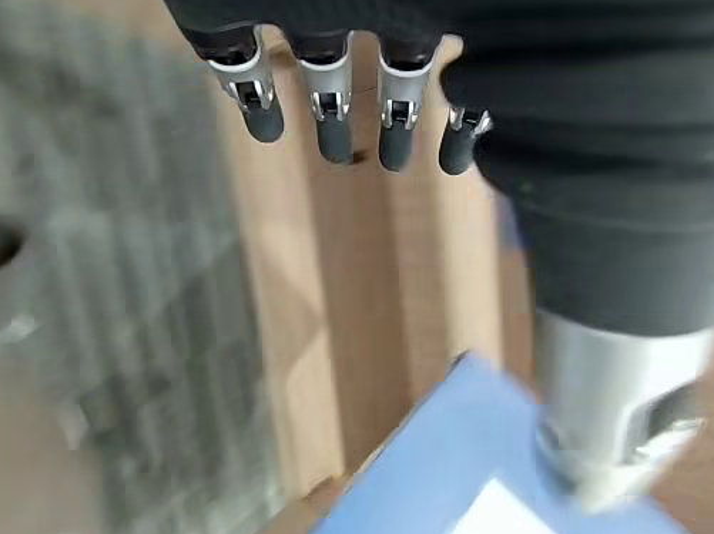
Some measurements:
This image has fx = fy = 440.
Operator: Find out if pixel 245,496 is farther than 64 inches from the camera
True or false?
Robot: false
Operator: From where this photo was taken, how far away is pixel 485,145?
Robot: about 2.7 inches
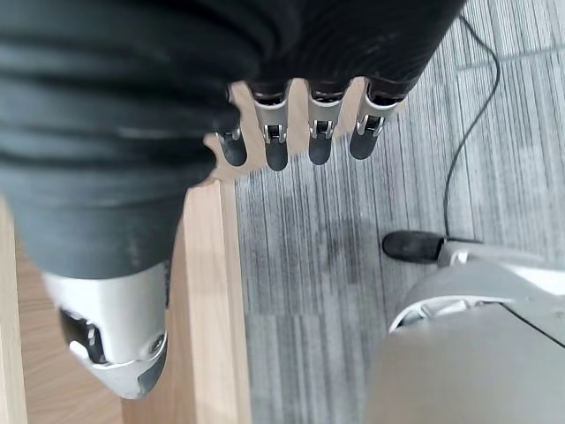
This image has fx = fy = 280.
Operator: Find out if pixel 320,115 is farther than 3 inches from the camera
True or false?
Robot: true
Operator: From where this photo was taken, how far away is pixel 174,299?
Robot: about 27.3 inches
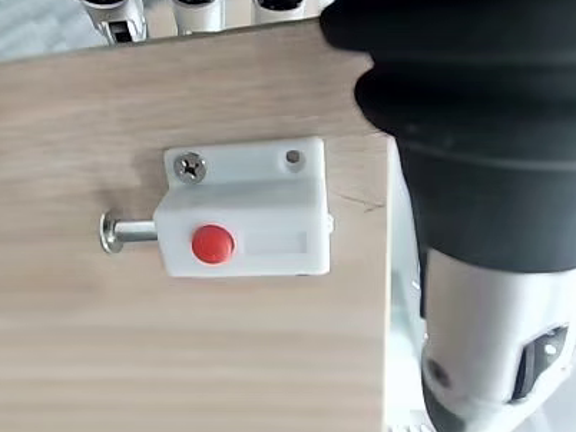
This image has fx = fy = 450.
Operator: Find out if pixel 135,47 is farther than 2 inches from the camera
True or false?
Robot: true
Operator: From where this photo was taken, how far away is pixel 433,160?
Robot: about 2.5 inches
